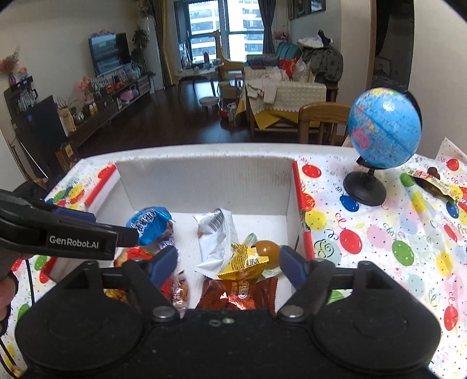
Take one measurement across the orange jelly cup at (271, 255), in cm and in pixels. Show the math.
Real span ~ 3.9 cm
Endpoints: (263, 240), (277, 267)
Apparent span = sqrt((277 - 263)**2 + (267 - 240)**2) = 30 px
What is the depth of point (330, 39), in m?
1.445
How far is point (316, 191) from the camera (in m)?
0.385
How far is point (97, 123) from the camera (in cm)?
238.7
